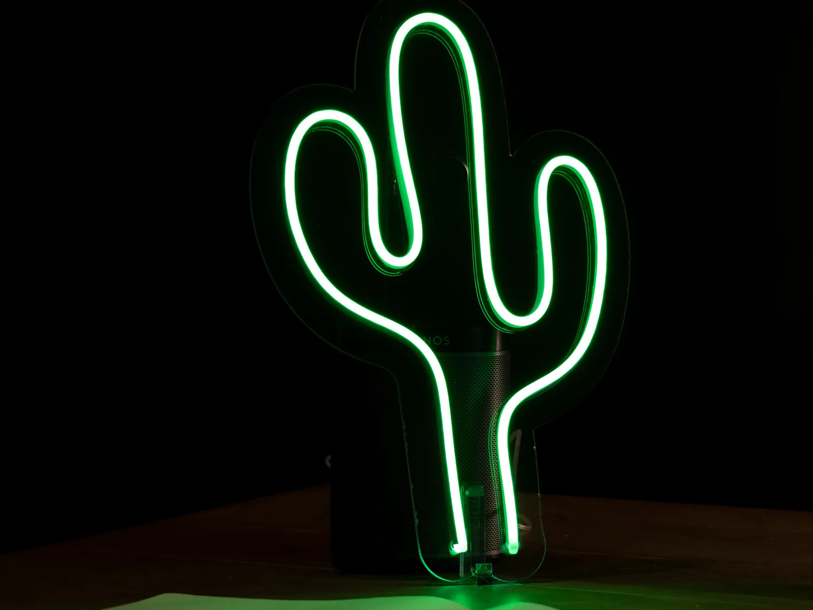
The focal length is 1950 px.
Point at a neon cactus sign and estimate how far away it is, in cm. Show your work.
Position in the image: (413, 224)
Opposite edges: (364, 26), (517, 546)
Size in the image = √((517 - 364)² + (546 - 26)²) = 542 px
Physical size ≈ 34.4 cm
Depth = focal length · physical size / size in the image = 1950 · 34.4 / 542 = 123.8 cm
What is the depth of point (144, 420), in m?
1.508
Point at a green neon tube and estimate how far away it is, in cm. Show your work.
Position in the image: (481, 254)
Opposite edges: (396, 32), (517, 548)
Size in the image = √((517 - 396)² + (548 - 32)²) = 530 px
Physical size ≈ 33.4 cm
Depth = focal length · physical size / size in the image = 1950 · 33.4 / 530 = 122.9 cm
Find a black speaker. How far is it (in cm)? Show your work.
Position in the image: (410, 484)
Opposite edges: (373, 570), (478, 329)
Size in the image = √((478 - 373)² + (570 - 329)²) = 263 px
Physical size ≈ 16.8 cm
Depth = focal length · physical size / size in the image = 1950 · 16.8 / 263 = 124.6 cm
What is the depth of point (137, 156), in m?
1.501
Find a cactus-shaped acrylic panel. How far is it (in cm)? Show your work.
Position in the image: (448, 263)
Opposite edges: (387, 1), (520, 578)
Size in the image = √((520 - 387)² + (578 - 1)²) = 592 px
Physical size ≈ 37.8 cm
Depth = focal length · physical size / size in the image = 1950 · 37.8 / 592 = 124.5 cm
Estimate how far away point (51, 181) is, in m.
1.401
